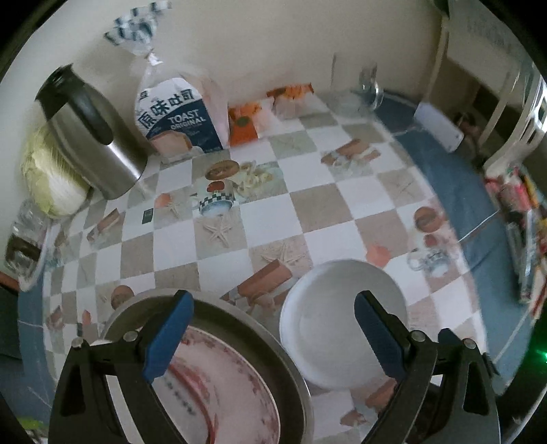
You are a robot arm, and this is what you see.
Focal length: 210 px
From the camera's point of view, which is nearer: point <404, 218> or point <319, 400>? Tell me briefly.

The closer one is point <319, 400>.

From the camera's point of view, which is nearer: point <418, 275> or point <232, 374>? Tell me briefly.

The closer one is point <232, 374>.

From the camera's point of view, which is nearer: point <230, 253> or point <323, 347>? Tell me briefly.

The closer one is point <323, 347>.

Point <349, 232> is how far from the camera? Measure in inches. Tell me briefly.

Point <349, 232> sits about 9.4 in away.

